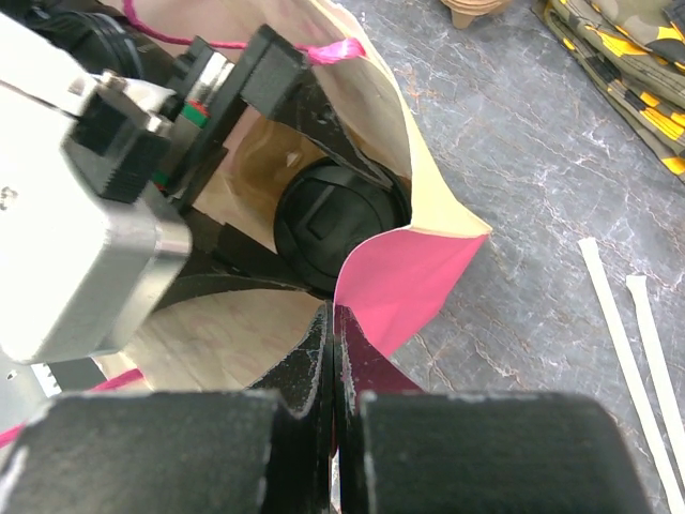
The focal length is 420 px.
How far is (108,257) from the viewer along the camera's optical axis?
0.271 feet

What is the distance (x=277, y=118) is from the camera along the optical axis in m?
0.13

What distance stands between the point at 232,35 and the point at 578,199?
0.34 m

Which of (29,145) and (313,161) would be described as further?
(313,161)

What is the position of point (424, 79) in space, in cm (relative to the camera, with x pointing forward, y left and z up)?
(43.4, -8.7, 18.5)

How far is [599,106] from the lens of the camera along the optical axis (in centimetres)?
41.6

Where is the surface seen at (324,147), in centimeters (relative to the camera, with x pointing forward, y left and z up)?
(17.9, 0.7, 4.7)

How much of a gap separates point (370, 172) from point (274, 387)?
15.2 centimetres

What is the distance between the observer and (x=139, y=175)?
8.5cm

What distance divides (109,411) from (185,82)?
12.1 cm

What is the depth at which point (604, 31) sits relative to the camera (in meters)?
0.40

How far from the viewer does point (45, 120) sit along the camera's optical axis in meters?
0.08

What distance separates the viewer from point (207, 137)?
130 millimetres

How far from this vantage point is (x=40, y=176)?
0.08 meters

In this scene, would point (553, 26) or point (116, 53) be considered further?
point (553, 26)

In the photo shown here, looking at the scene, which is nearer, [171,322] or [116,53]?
[116,53]

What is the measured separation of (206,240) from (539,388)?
302 mm
